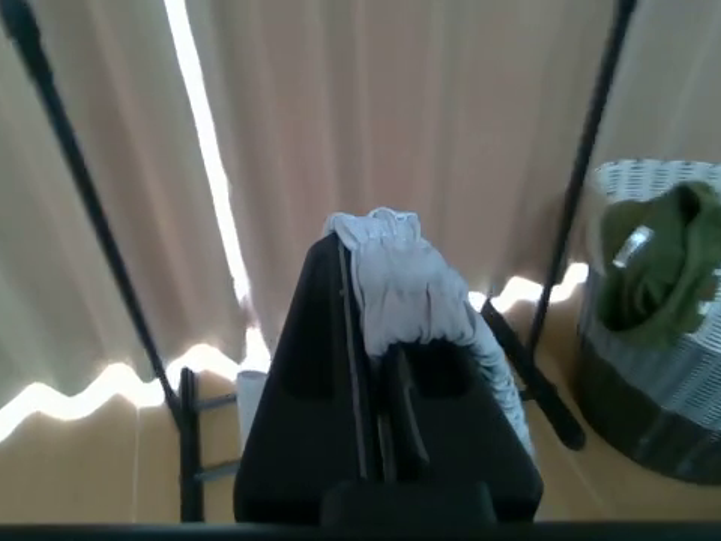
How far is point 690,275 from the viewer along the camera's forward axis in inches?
26.40

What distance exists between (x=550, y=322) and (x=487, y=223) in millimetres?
297

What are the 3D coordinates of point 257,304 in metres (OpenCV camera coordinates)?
(-0.223, 0.071, 1.039)

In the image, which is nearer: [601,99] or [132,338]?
[601,99]

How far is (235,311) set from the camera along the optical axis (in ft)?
3.42

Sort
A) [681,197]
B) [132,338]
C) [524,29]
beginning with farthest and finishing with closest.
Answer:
[132,338]
[524,29]
[681,197]

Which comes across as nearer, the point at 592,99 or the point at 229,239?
the point at 592,99

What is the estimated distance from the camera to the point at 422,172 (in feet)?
3.14

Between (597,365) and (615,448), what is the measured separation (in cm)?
17.2

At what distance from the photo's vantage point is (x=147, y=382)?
3.600 feet

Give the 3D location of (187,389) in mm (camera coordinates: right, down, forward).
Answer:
(-391, 267, 1074)

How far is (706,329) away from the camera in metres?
0.73

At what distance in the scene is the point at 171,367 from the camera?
1.12 meters

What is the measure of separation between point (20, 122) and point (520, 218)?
0.97 meters

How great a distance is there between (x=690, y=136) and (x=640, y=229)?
0.59m

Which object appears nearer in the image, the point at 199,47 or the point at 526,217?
the point at 199,47

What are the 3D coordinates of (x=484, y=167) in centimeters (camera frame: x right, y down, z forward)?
(24.6, -20.9, 101.8)

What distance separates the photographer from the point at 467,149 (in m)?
0.98

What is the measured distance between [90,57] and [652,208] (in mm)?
831

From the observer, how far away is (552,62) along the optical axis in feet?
2.98

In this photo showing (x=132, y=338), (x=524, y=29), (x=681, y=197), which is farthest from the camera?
(x=132, y=338)

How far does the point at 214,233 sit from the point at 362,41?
42.5 cm

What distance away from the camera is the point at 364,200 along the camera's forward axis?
3.202 ft
